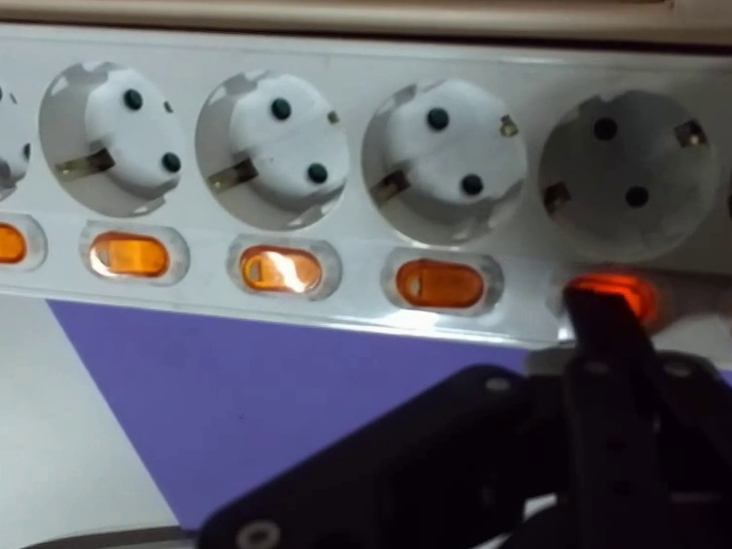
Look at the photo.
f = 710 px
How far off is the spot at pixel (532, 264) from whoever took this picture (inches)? Around 6.7 inches.
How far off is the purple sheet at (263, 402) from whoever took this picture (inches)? Around 9.9 inches.
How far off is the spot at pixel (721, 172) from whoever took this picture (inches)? Around 5.8 inches.
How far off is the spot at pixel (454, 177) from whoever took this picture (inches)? Around 7.2 inches.
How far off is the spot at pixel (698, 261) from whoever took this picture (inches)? Around 6.2 inches.
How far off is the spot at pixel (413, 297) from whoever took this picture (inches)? Around 7.0 inches.
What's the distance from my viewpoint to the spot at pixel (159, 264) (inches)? Around 7.8 inches.
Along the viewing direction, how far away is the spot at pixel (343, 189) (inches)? Around 6.9 inches.
